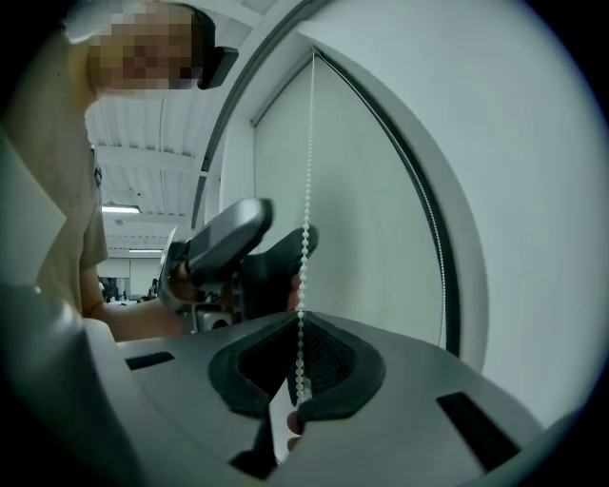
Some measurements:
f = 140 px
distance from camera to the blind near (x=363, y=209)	0.38 metres
